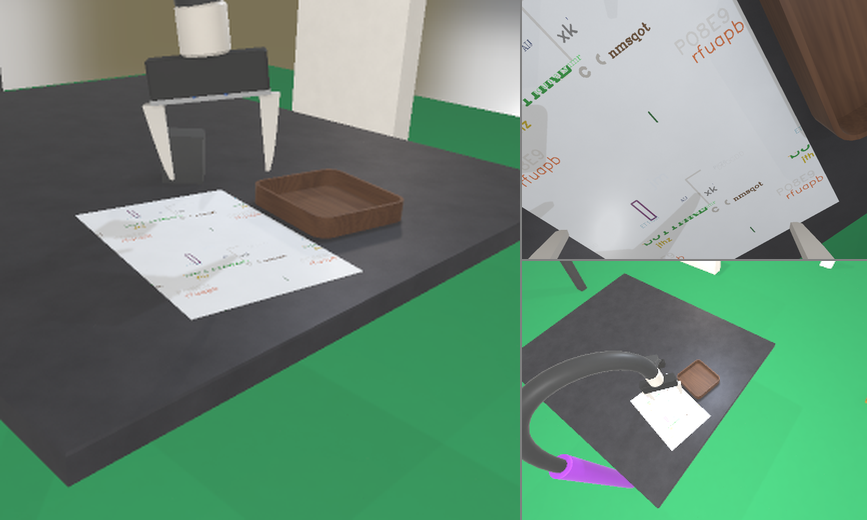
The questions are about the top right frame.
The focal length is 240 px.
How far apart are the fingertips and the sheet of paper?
7.7 centimetres.
